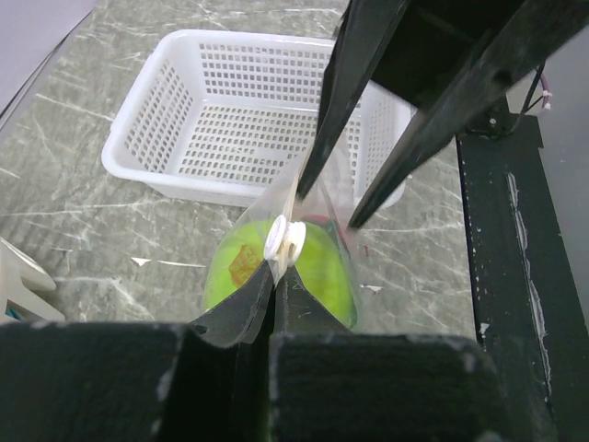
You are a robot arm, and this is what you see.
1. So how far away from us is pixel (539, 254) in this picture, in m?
0.451
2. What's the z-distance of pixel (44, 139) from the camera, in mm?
564
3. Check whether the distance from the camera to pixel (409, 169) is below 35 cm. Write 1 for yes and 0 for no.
1
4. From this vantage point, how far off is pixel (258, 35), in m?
0.508
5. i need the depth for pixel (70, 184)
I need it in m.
0.521
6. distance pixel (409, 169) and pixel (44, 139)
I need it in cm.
61.9
